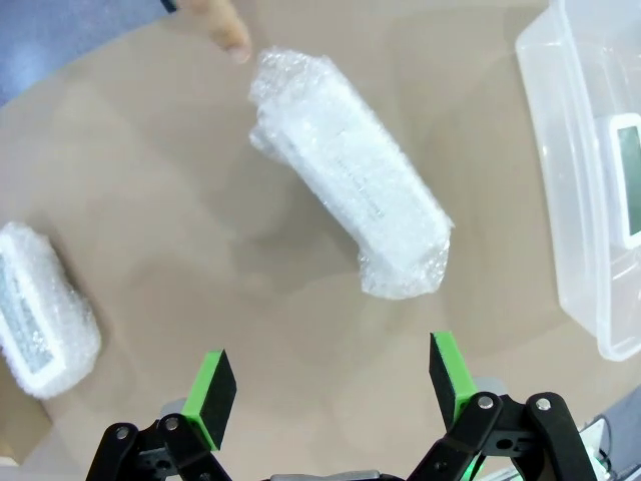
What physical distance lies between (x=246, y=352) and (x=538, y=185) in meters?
0.319

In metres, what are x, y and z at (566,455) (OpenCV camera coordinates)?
(0.061, 0.052, 0.066)

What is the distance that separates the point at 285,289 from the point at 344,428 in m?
0.161

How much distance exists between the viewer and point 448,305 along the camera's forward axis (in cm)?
32.4

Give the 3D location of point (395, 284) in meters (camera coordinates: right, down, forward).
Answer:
(0.047, 0.025, 0.238)

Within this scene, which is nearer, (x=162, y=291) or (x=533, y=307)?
(x=162, y=291)

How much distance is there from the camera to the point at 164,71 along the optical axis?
267 mm

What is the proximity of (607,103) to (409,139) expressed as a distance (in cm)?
25.8

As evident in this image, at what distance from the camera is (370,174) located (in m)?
0.219

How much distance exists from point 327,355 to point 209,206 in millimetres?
167

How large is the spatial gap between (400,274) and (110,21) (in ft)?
4.839

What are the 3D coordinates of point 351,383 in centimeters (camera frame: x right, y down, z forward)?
(2.5, 13.0, 33.0)

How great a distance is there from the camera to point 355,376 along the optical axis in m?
0.329

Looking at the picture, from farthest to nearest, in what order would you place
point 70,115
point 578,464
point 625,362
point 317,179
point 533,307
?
1. point 625,362
2. point 533,307
3. point 70,115
4. point 317,179
5. point 578,464

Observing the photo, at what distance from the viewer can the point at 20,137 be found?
0.856 ft

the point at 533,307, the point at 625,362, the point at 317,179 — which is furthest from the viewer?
the point at 625,362

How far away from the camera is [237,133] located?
283 millimetres

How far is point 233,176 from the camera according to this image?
289mm

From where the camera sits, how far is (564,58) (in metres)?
0.204

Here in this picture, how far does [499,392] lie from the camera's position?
100mm

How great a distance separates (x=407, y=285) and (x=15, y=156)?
15.21 inches

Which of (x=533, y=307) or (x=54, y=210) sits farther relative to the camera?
(x=533, y=307)

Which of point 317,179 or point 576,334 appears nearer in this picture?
point 317,179
